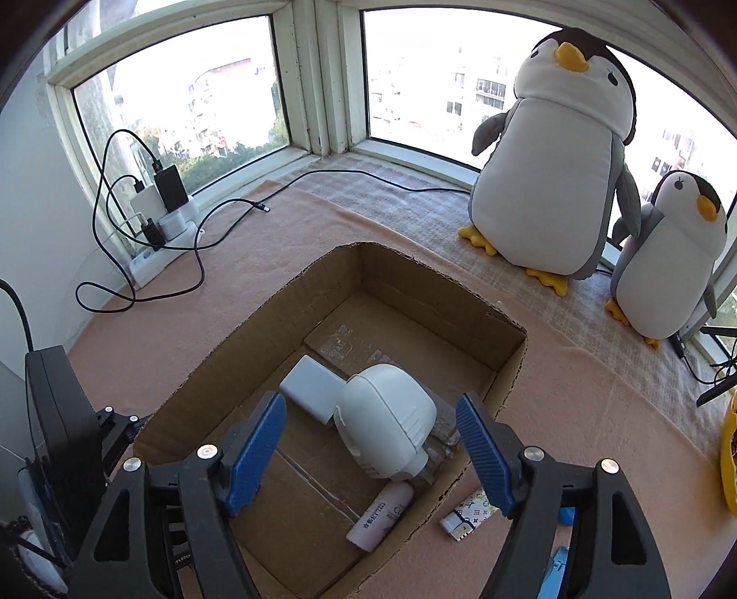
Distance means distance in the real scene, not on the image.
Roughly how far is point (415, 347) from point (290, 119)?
0.503m

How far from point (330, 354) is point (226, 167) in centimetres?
42.7

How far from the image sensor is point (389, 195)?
0.397 meters

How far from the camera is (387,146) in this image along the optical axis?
18.59 inches

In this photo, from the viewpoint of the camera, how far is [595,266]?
25.1 cm

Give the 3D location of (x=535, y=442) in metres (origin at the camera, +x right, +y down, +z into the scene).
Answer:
(0.134, 0.099, 0.188)

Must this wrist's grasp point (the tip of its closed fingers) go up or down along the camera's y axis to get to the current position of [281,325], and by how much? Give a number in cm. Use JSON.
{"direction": "up", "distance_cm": 3.2}

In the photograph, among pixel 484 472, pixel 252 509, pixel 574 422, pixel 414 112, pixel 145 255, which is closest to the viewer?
pixel 484 472

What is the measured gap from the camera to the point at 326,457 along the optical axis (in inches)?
7.46

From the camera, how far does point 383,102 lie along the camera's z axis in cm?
41.4

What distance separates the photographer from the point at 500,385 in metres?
0.184

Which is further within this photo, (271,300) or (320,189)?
(320,189)

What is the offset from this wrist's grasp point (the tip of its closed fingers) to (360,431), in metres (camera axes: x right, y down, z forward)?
(-0.007, 0.026, 0.023)

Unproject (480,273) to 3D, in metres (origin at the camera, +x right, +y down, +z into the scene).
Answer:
(0.123, -0.053, 0.297)

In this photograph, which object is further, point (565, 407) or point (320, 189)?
point (320, 189)

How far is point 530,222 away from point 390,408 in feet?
0.791

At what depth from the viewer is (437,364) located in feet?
0.751

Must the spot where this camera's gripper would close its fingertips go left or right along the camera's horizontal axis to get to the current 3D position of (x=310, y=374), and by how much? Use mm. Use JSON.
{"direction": "left", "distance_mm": 45}

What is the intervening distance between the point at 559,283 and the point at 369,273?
0.729 ft

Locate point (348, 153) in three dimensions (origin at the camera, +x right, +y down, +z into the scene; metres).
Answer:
(-0.044, -0.336, 0.500)

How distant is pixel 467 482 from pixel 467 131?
473 mm

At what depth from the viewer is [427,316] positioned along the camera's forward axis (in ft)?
0.796

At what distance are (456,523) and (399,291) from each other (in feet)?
0.639

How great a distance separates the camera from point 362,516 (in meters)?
0.152

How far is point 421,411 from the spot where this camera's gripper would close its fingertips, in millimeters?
43

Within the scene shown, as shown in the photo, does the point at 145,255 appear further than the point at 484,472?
Yes

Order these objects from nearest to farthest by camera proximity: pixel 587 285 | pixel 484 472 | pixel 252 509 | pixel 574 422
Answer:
pixel 484 472 → pixel 252 509 → pixel 574 422 → pixel 587 285
